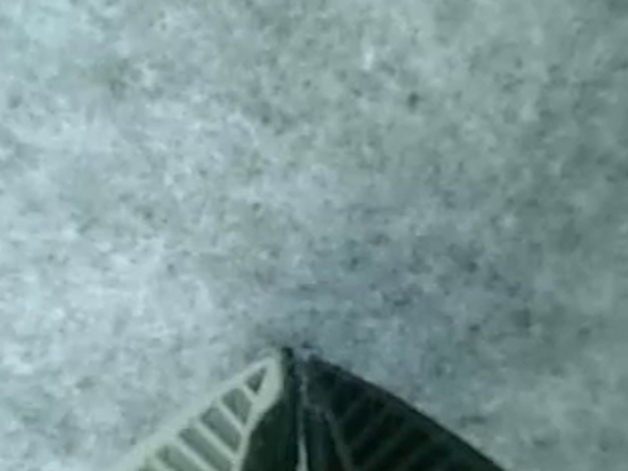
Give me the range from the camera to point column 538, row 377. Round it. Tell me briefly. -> Roughly 16 centimeters from the viewpoint.
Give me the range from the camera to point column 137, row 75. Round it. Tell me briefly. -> Roughly 14 centimeters from the viewpoint.
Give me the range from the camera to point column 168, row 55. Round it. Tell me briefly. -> Roughly 14 centimeters from the viewpoint.
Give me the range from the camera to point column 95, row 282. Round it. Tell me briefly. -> Roughly 15 centimeters from the viewpoint.
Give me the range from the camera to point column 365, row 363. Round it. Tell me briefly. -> Roughly 16 centimeters from the viewpoint.
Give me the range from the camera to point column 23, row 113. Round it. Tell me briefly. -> Roughly 15 centimeters from the viewpoint.
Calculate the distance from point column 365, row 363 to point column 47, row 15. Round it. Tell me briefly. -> 7 centimeters or so.
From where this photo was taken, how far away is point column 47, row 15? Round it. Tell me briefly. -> Its depth is about 14 centimeters.
